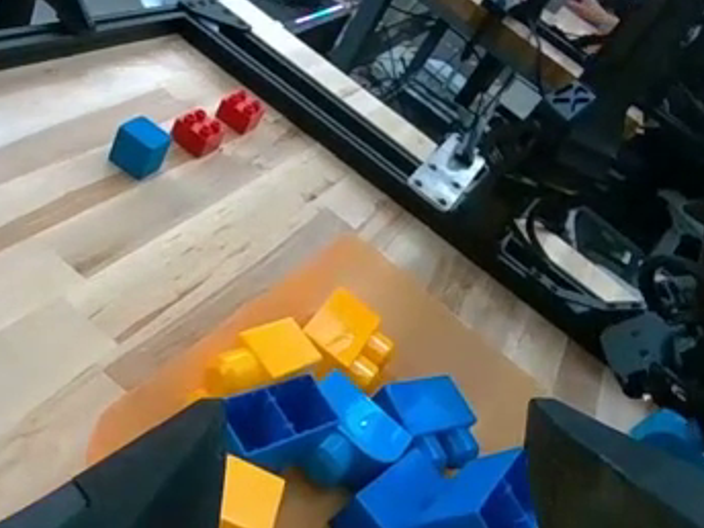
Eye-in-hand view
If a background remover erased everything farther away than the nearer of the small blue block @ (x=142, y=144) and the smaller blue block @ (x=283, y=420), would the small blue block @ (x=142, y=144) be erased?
yes
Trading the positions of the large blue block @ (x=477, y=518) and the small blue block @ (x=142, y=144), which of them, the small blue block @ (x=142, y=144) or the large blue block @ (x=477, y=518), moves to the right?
the small blue block
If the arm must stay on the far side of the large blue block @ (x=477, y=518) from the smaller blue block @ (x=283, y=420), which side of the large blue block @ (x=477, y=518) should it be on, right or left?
right
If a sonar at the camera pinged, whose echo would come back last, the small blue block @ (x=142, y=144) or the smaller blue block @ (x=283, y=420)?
the small blue block
